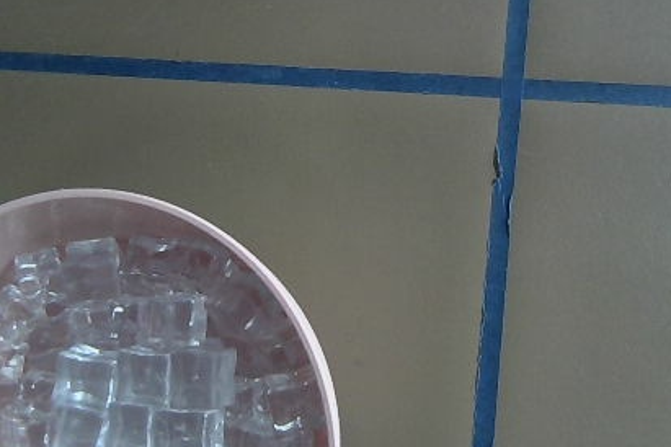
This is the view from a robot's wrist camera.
Operator: how wide would u say the ice at [141, 366] is
Use millimeters.
Robot: 23
Operator: How far does the camera sit from the ice at [141, 366]? Use millimeters.
Robot: 322
